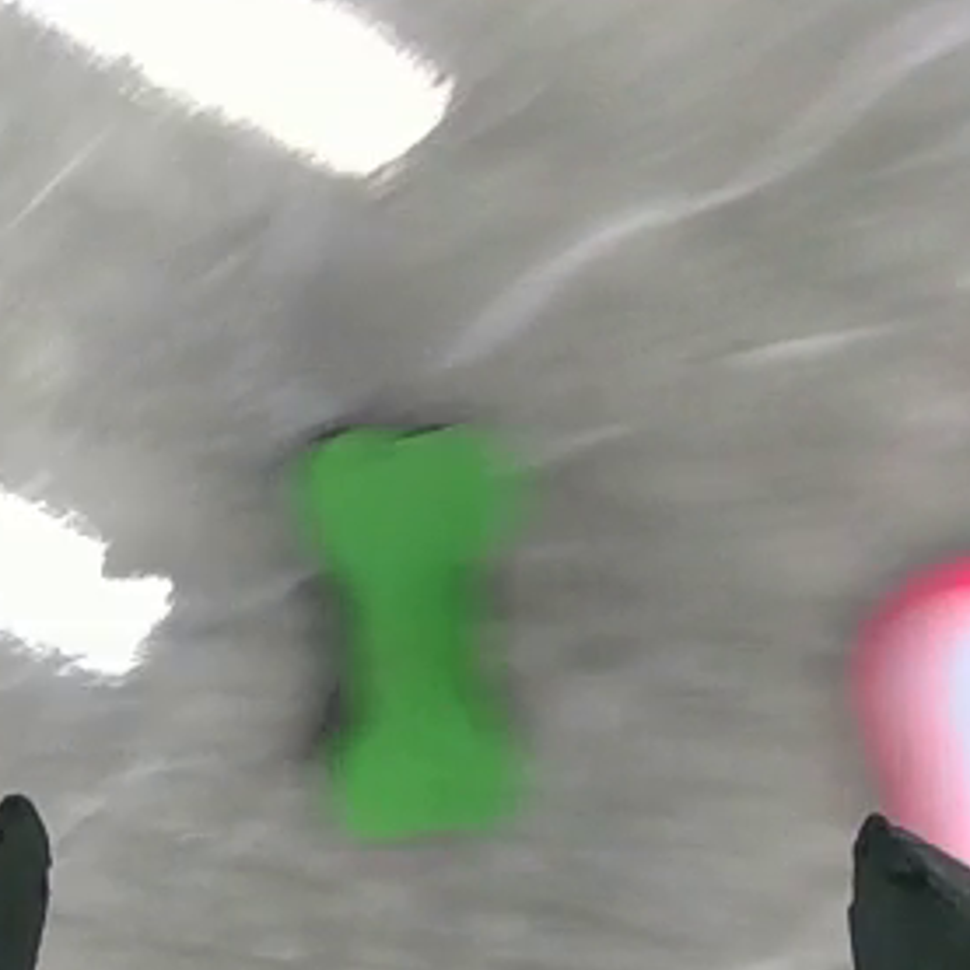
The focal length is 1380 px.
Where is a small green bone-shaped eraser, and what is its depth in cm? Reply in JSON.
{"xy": [411, 509], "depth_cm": 23.5}
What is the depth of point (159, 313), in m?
0.237
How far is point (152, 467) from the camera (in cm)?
24.5
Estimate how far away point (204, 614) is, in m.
0.255
